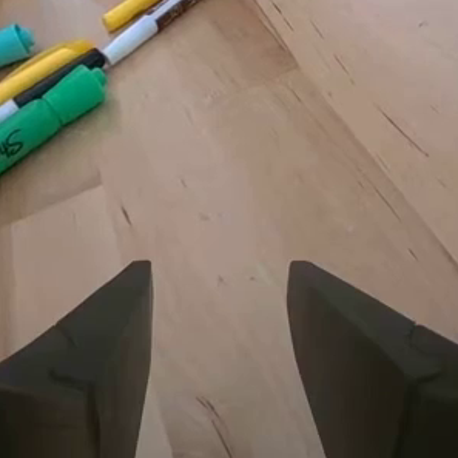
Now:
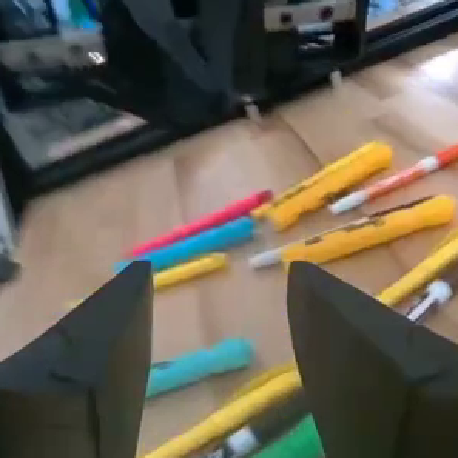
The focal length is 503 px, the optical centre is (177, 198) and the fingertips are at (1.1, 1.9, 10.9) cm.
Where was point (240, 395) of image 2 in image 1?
[13, 75]
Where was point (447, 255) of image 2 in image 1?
out of view
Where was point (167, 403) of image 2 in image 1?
out of view
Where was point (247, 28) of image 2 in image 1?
out of view
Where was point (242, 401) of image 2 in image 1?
[13, 79]
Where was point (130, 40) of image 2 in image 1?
out of view
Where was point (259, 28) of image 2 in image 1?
out of view
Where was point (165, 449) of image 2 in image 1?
out of view
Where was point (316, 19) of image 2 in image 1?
out of view
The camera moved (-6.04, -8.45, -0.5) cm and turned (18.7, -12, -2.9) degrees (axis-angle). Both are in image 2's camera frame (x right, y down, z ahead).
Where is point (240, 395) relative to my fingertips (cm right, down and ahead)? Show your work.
Same point in image 1: (13, 75)
Lens distortion: small
Without the rotation = (13, 75) rotated by (-18.7, 12, 2.9) degrees = (129, 239)
Shift in y = 239 − 395 = -156 px
Pixels from centre = 239 − 198 = 41 px
Depth = (focal length × move down − pixels from centre × move ahead) / shift = (503 × (-8.45) − 41 × (-0.5)) / (-156) = (-4250.35 − (-20.5)) / (-156) = -4229.85 / (-156) = 27.1 cm
Right of the camera = (x − centre x) × depth / focal length = (240 − 177) × 27.1 / 503 = 3.4 cm
Down from the camera = (y − centre y) × depth / focal length = (395 − 198) × 27.1 / 503 = 10.6 cm
From the fingertips = (right, down, depth) − fingertips = (3.4, 10.6, 27.1) − (1.1, 1.9, 10.9) = (2.3, 8.7, 16.2) cm
If I closed now, would that point be between the fingertips? no
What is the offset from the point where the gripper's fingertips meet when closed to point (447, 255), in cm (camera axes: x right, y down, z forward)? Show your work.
Same point in image 1: out of view, so can't triangulate
Depth ≈ 29.9 cm
Right of the camera ≈ 16.2 cm
Down from the camera ≈ 3.4 cm
From the fingertips = (right, down, depth) − fingertips = (16.2, 3.4, 29.9) − (1.1, 1.9, 10.9) = (15.1, 1.5, 19.0) cm
If I closed now, would that point be between the fingertips? no
